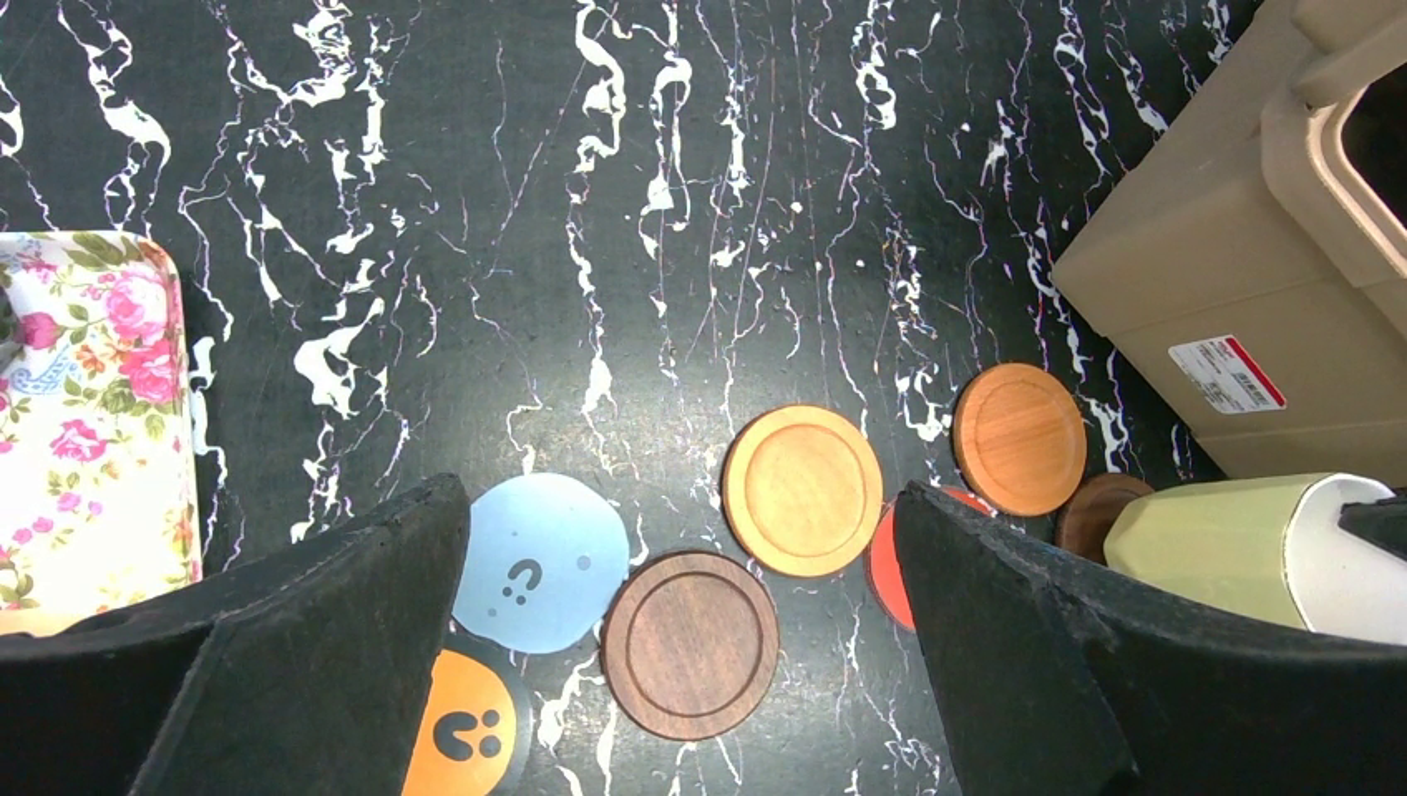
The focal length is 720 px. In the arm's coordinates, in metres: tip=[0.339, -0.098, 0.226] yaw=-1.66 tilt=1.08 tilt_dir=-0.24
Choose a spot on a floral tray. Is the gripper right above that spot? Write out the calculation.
Floral tray: pixel (100, 548)
Where the gripper would land: (562, 517)
Gap right in the image ≈ -0.189 m
Gap up in the image ≈ -0.016 m
Image right, in the arm's axes = (cos(yaw), sin(yaw)) = (cos(-1.66), sin(-1.66)) = (-0.089, -0.996)
Image up, in the arm's axes = (-sin(yaw), cos(yaw)) = (0.996, -0.089)
Move = gap right · image right + gap up · image up = -0.189 · (-0.089, -0.996) + (-0.016) · (0.996, -0.089) = (0.001, 0.190) m
New position = tip + move = (0.339, -0.098) + (0.001, 0.190) = (0.340, 0.092) m
Distance to move = √(0.001² + 0.190²) = 0.190 m
Lined up (within 0.02 m)? 0.190 ≥ 0.02, so no
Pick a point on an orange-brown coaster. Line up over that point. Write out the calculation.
Orange-brown coaster: pixel (1017, 430)
Where the gripper would land: (562, 517)
Gap right in the image ≈ 0.261 m
Gap up in the image ≈ 0.052 m
Image right, in the arm's axes = (cos(yaw), sin(yaw)) = (cos(-1.66), sin(-1.66)) = (-0.089, -0.996)
Image up, in the arm's axes = (-sin(yaw), cos(yaw)) = (0.996, -0.089)
Move = gap right · image right + gap up · image up = 0.261 · (-0.089, -0.996) + 0.052 · (0.996, -0.089) = (0.029, -0.265) m
New position = tip + move = (0.339, -0.098) + (0.029, -0.265) = (0.368, -0.363) m
Distance to move = √(0.029² + (-0.265)²) = 0.267 m
Lined up already (within 0.02 m)? 0.267 ≥ 0.02, so no
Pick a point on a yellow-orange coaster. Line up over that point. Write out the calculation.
Yellow-orange coaster: pixel (803, 481)
Where the gripper would land: (562, 517)
Gap right in the image ≈ 0.124 m
Gap up in the image ≈ 0.019 m
Image right, in the arm's axes = (cos(yaw), sin(yaw)) = (cos(-1.66), sin(-1.66)) = (-0.089, -0.996)
Image up, in the arm's axes = (-sin(yaw), cos(yaw)) = (0.996, -0.089)
Move = gap right · image right + gap up · image up = 0.124 · (-0.089, -0.996) + 0.019 · (0.996, -0.089) = (0.008, -0.125) m
New position = tip + move = (0.339, -0.098) + (0.008, -0.125) = (0.347, -0.223) m
Distance to move = √(0.008² + (-0.125)²) = 0.125 m
Lined up already (within 0.02 m)? 0.125 ≥ 0.02, so no
